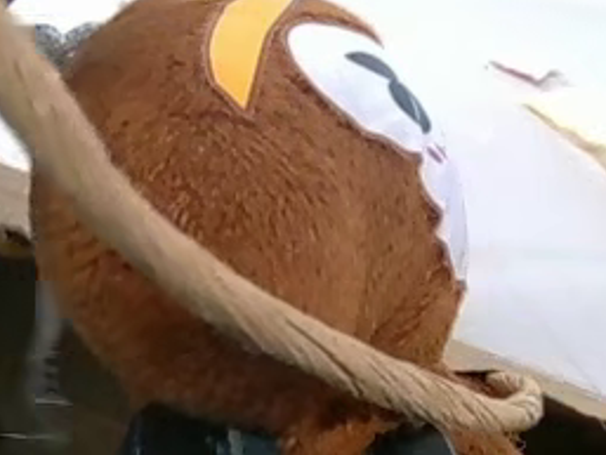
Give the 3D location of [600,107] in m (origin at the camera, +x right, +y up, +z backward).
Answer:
(0.177, 0.071, -0.603)

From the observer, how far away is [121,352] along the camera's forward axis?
0.08 meters

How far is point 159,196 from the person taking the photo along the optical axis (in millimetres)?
81

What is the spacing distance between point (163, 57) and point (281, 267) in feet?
0.09

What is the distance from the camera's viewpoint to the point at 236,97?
0.299 ft

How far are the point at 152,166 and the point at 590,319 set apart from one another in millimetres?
381

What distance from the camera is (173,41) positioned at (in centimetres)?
9.8

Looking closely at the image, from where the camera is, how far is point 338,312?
0.269ft

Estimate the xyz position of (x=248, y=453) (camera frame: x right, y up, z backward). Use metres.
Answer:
(-0.004, -0.018, -0.073)

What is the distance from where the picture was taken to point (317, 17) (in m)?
0.11

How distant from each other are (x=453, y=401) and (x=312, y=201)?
0.02 meters

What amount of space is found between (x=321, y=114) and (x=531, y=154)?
471 mm

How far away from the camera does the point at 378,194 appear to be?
94 mm

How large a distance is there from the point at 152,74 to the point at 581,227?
434 millimetres

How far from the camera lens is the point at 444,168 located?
0.10 meters

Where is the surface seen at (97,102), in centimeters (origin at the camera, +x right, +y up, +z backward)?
(-2.0, 1.2, -9.1)

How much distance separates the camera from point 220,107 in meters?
0.09
